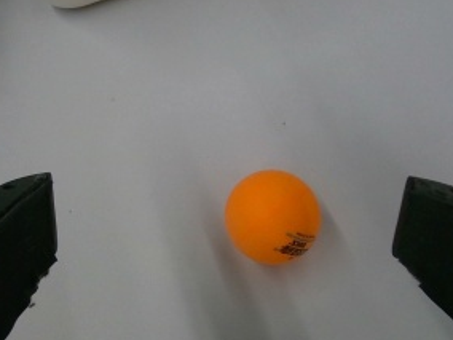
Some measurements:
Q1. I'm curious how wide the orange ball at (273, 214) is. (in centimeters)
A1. Something like 3.8 cm.

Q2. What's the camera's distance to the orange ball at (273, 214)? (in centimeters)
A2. It's about 13.6 cm away.

